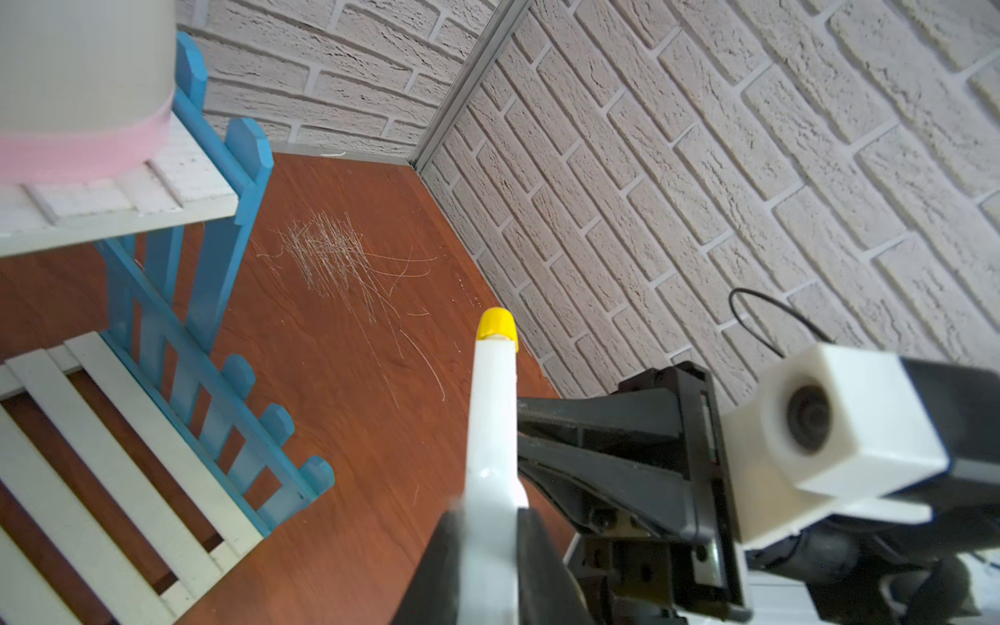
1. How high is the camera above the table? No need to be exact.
around 40 cm
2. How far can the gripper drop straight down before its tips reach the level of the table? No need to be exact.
around 32 cm
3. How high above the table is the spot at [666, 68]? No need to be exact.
around 43 cm
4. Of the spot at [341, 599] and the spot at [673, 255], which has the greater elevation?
the spot at [673, 255]
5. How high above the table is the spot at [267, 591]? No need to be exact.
around 0 cm
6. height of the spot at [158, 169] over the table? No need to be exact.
around 28 cm
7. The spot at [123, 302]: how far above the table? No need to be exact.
around 9 cm
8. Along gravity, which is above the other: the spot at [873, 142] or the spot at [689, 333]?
the spot at [873, 142]
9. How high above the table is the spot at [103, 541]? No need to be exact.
around 2 cm
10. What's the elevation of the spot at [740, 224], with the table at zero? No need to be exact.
around 39 cm
